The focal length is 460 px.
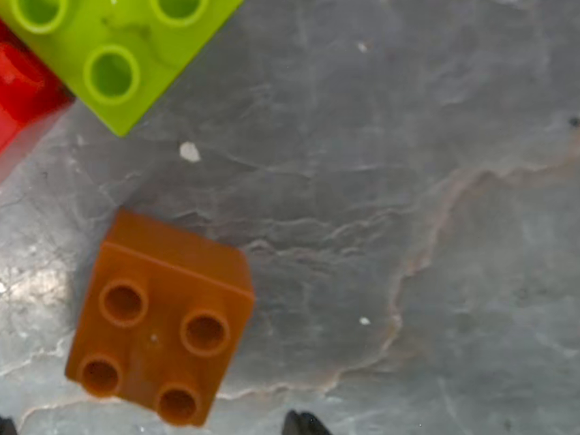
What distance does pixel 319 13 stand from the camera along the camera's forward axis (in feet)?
0.31

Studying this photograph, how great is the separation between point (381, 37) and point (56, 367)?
105 millimetres

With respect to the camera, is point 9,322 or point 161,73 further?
point 9,322

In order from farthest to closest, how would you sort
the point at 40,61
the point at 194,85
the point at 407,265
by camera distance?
the point at 407,265 → the point at 194,85 → the point at 40,61

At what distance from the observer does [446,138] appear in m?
0.11

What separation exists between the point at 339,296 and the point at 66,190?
2.66 inches

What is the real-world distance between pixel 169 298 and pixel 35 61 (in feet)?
0.16

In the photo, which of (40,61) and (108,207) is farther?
(108,207)

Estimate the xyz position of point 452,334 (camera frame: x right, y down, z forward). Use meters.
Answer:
(0.034, 0.024, 0.123)

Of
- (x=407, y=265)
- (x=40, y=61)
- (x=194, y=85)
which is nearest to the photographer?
(x=40, y=61)

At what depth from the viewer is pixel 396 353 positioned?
123mm

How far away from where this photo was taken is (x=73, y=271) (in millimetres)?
103

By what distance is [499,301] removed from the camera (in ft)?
0.40

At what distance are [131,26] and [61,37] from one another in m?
0.01

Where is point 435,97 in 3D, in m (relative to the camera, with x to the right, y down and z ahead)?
(0.027, -0.023, 0.105)

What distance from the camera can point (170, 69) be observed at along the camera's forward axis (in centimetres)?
7.3

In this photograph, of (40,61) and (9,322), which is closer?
(40,61)

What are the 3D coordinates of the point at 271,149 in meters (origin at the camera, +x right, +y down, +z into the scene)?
(-0.005, -0.014, 0.102)

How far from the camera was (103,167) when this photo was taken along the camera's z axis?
0.10 metres

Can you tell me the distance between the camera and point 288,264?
11.1cm

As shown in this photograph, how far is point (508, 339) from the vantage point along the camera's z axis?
0.13 m

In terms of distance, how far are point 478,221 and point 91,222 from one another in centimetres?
8.5

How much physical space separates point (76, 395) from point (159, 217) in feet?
0.17
